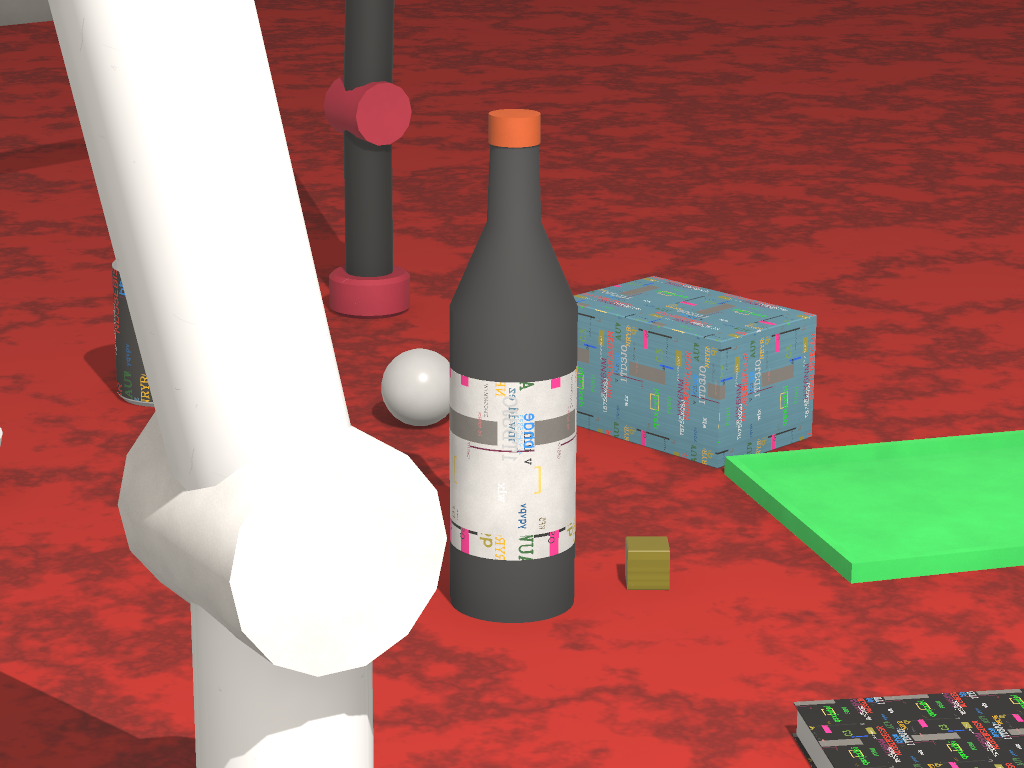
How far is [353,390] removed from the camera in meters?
1.919

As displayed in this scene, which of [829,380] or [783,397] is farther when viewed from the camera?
[829,380]

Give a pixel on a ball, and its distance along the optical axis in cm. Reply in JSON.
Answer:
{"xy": [417, 387], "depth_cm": 179.8}

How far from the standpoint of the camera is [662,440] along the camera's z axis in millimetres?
1770

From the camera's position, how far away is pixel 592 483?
1.705 metres

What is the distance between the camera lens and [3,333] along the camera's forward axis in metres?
2.076

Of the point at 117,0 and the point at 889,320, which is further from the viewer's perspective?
the point at 889,320

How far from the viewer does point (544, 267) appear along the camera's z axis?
4.641 ft

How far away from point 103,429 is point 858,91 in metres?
1.692

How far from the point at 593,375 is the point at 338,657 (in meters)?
0.820

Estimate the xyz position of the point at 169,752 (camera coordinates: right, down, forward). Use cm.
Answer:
(-18.0, 19.4, 128.3)

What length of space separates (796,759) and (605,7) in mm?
2885

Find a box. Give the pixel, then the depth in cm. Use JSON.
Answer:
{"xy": [694, 370], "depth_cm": 173.4}

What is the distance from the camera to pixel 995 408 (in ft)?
6.170

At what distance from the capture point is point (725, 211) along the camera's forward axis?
8.363 feet

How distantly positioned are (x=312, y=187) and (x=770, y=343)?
1.009 m

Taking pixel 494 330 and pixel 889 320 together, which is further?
pixel 889 320

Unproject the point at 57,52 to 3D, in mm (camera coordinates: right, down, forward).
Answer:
(-663, -484, 3556)

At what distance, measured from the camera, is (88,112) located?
3.097ft
